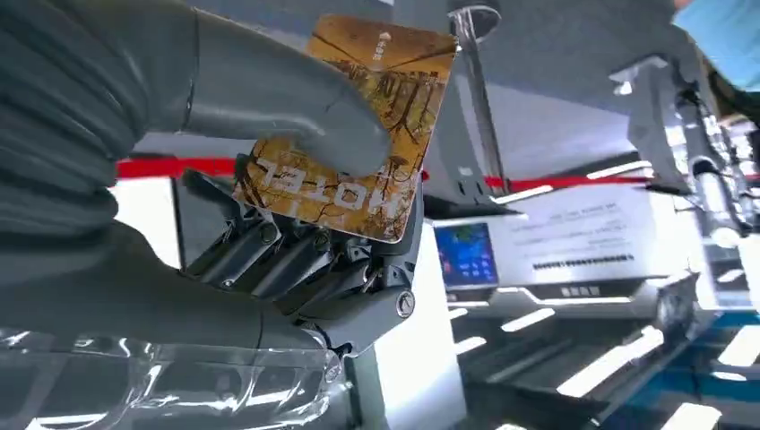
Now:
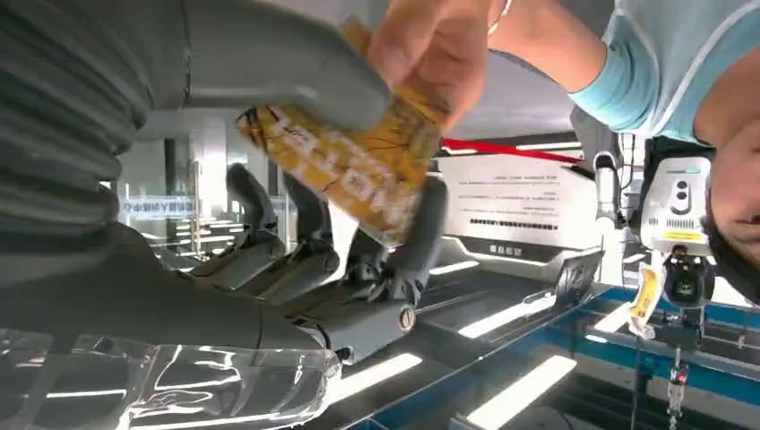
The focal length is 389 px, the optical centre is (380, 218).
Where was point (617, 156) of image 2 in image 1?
[717, 158]
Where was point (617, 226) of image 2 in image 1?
[742, 234]
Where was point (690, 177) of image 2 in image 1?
out of view
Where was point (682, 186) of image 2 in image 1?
out of view
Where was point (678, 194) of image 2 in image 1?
out of view
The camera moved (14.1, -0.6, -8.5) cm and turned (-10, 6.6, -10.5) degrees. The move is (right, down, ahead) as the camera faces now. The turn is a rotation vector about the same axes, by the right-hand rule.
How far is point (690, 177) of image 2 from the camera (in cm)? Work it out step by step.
In image 1: out of view, so can't triangulate
Depth ≈ 140.3 cm
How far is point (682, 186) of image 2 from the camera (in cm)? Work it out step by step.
In image 1: out of view, so can't triangulate
Depth ≈ 142.5 cm
